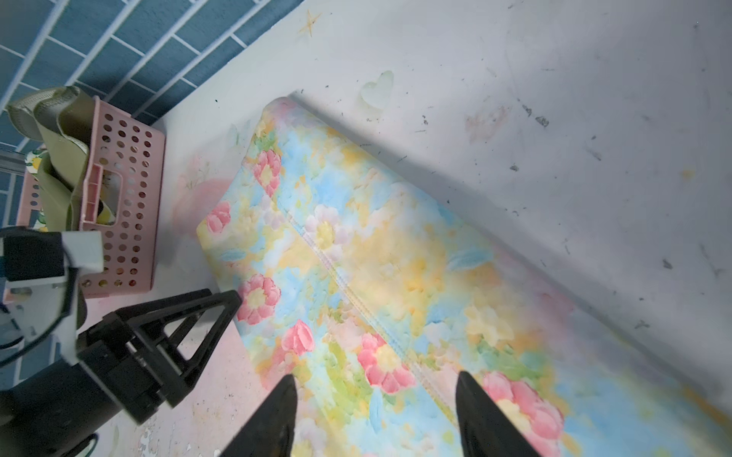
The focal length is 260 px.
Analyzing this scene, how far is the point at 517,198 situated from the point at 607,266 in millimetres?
59

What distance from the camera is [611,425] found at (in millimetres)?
120

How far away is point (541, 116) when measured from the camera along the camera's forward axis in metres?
0.170

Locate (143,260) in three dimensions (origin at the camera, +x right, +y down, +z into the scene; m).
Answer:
(-0.330, 0.029, 0.370)

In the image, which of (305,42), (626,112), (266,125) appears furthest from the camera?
(305,42)

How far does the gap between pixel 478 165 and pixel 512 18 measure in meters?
0.104

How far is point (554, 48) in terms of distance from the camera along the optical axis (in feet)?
0.565

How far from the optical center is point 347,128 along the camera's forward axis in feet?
0.804

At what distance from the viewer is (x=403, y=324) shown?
0.573 feet

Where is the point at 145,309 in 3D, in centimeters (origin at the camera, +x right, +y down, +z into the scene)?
(-18.5, 5.3, 21.0)

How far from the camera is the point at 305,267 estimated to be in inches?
9.02

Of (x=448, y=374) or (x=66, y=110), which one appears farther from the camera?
(x=66, y=110)

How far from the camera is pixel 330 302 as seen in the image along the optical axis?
21.0cm

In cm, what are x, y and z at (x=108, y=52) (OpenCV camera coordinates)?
(-36.8, -24.4, 36.0)

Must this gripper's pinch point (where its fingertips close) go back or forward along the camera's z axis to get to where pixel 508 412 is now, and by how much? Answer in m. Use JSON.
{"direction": "forward", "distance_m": 0.044}

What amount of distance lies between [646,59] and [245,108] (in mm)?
369

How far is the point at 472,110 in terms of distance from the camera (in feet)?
0.631

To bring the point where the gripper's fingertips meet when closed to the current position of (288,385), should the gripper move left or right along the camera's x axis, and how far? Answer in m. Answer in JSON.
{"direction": "left", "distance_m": 0.026}

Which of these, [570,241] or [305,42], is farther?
[305,42]

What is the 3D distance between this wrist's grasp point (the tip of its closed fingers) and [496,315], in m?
0.090

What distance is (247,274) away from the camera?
10.17 inches

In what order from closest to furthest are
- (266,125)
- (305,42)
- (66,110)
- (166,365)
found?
(166,365)
(266,125)
(305,42)
(66,110)

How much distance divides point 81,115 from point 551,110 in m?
0.519

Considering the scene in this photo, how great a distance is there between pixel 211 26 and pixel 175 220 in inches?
10.00

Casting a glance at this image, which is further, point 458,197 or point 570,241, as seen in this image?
point 458,197

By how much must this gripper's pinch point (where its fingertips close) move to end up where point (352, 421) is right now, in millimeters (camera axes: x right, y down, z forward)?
(-14, 75, 96)

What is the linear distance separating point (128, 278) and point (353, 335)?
35.7 cm
